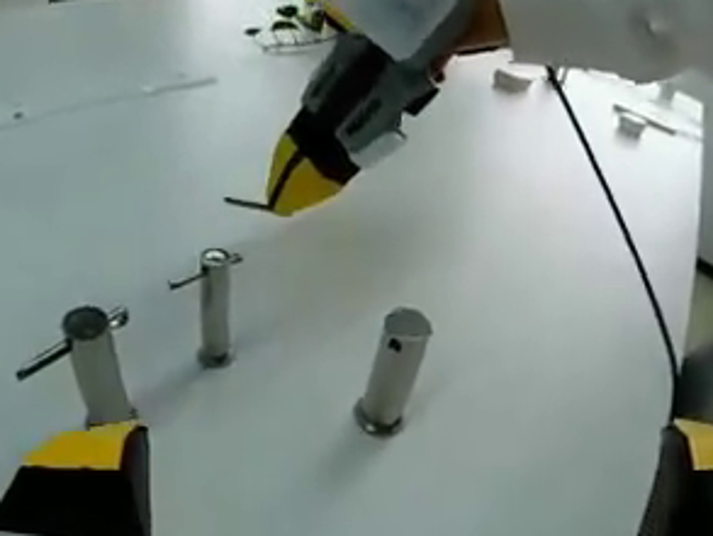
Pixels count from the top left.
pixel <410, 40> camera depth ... 23.8 cm
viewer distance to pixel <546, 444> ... 25.0 cm
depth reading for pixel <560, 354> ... 31.1 cm
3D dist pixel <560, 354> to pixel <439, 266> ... 10.8 cm
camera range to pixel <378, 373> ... 22.4 cm
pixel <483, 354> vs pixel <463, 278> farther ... Pixel <463, 278>
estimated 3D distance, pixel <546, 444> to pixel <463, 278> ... 14.3 cm
